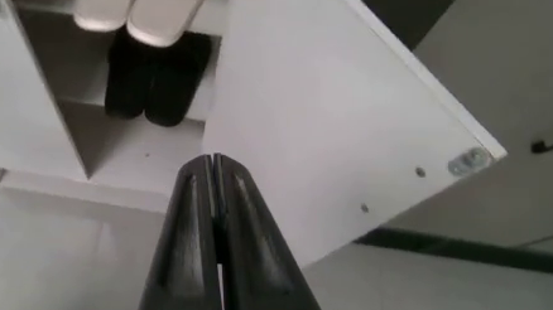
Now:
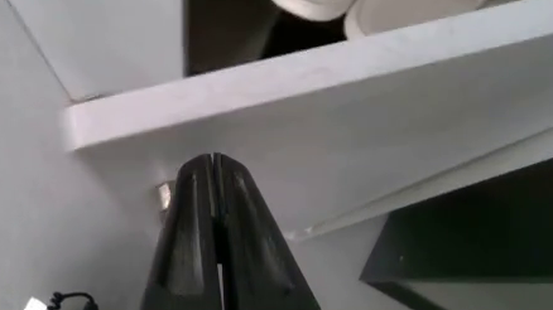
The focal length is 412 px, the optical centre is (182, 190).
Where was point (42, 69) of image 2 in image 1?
out of view
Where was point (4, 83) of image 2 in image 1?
out of view
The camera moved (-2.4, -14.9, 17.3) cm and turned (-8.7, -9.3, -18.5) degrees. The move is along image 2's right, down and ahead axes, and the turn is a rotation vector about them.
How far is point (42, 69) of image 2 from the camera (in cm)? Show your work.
Match in image 1: out of view, so can't triangulate
Depth by eye ~ 106.8 cm
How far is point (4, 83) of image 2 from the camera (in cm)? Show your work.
Match in image 1: out of view, so can't triangulate
Depth by eye ~ 106.3 cm
